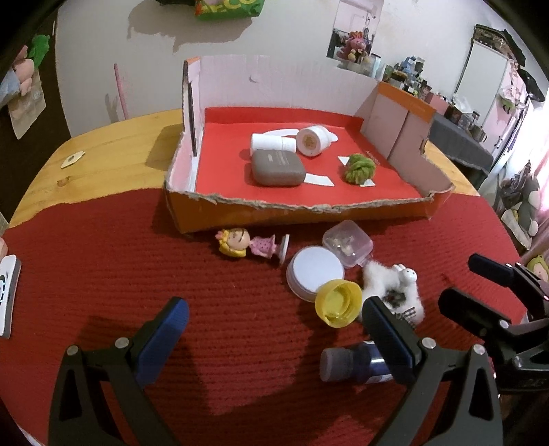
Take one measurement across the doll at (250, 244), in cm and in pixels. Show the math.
Actual size ≈ 4.7 cm
Endpoints: (218, 240), (287, 250)
Size in pixels = √((287 - 218)² + (250 - 240)²) = 70 px
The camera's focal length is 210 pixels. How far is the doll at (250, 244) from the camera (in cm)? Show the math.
Distance = focal length · actual size / size in pixels = 210 · 4.7 / 70 = 14.1 cm
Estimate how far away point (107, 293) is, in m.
0.115
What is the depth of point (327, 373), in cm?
9.7
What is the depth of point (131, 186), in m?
0.185
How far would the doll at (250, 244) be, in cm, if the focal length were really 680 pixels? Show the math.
Distance = focal length · actual size / size in pixels = 680 · 4.7 / 70 = 45.7 cm
